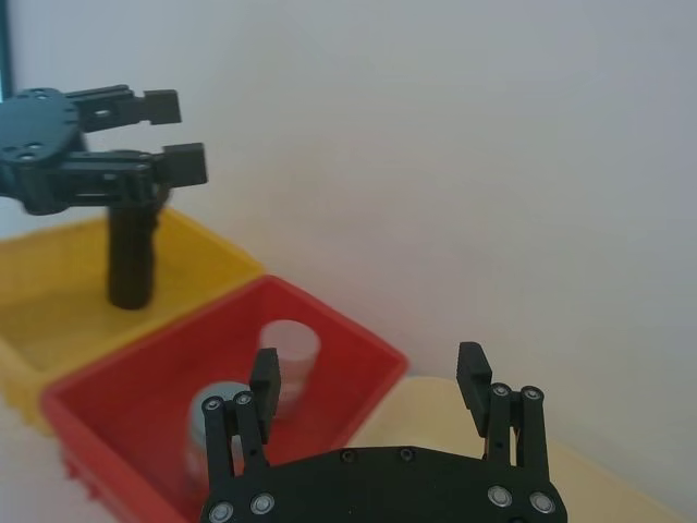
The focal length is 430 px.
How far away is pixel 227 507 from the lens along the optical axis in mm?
99

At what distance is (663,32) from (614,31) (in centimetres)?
2.8

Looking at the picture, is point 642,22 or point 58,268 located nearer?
point 642,22

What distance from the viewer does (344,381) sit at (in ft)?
1.350

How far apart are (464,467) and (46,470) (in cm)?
31.2

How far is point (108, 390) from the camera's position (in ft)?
1.019

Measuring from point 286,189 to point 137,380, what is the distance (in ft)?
0.819

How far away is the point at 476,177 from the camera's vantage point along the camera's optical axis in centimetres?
37.6

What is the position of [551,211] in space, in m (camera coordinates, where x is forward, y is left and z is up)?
(0.352, -0.166, 0.041)

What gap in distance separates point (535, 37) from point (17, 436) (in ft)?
1.553

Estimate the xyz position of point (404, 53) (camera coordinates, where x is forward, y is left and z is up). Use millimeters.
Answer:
(374, -47, 182)

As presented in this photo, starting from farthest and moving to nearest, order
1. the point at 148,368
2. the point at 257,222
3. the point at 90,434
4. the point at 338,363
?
the point at 257,222 > the point at 338,363 > the point at 148,368 > the point at 90,434

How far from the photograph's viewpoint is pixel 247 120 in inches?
18.98

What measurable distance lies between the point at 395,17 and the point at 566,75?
0.152 meters

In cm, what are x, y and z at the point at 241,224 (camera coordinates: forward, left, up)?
(52.7, 13.4, 4.5)

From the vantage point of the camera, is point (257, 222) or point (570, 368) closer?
point (570, 368)

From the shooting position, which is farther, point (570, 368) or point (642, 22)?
point (570, 368)

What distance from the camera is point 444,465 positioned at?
0.354ft

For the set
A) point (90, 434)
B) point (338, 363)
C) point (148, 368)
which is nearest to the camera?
point (90, 434)

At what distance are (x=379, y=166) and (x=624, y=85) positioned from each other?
0.684 ft

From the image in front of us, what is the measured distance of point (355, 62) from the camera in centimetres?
40.1

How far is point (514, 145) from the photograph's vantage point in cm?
35.0

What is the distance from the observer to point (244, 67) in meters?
0.462
